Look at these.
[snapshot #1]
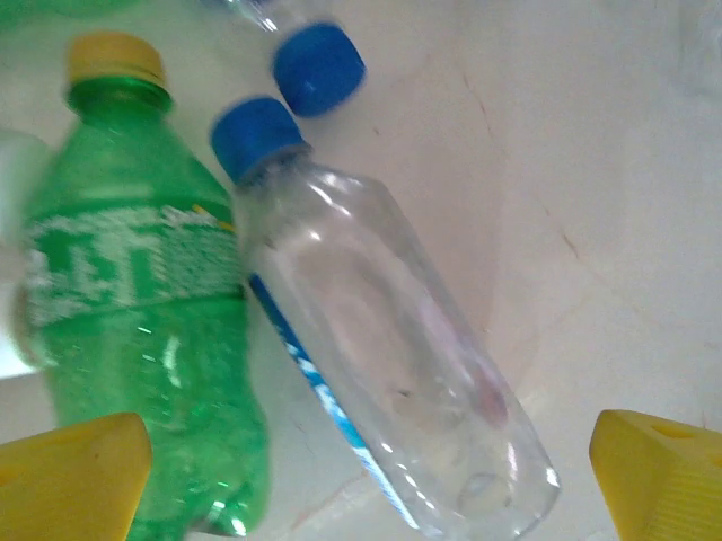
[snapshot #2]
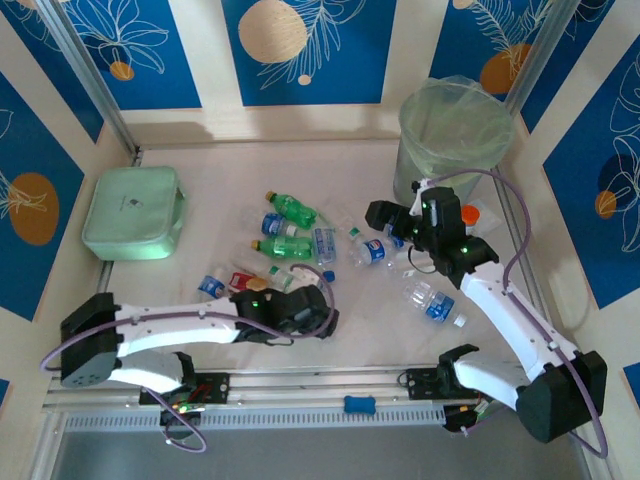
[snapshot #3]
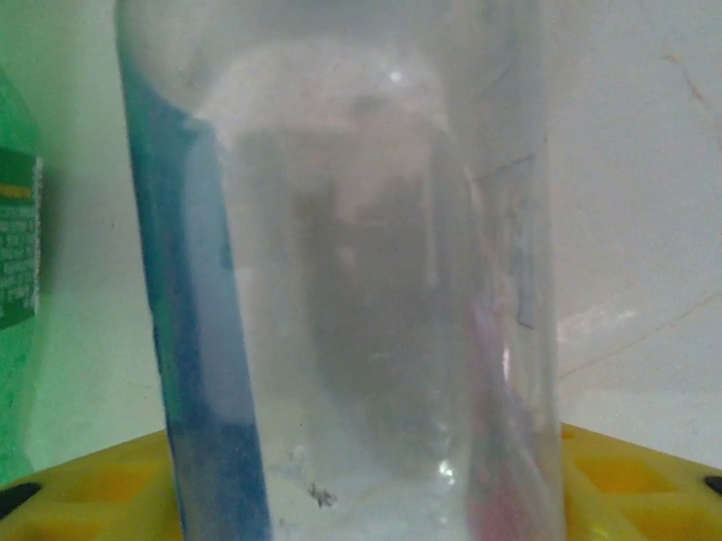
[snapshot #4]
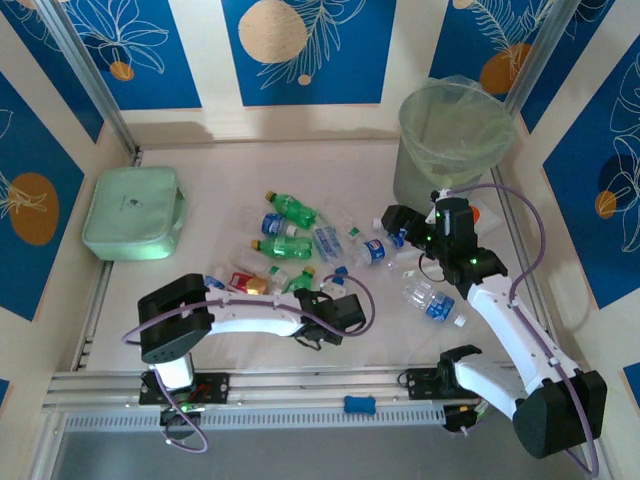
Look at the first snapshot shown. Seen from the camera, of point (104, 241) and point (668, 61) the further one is point (668, 61).
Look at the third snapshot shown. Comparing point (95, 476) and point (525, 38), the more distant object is point (525, 38).
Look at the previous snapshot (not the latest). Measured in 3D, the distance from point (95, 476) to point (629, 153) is 4.8 in.
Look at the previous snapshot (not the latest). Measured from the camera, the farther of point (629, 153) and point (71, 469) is point (629, 153).
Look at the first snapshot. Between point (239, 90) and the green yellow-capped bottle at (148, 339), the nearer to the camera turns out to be the green yellow-capped bottle at (148, 339).
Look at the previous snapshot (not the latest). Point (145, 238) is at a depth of 3.9 in.
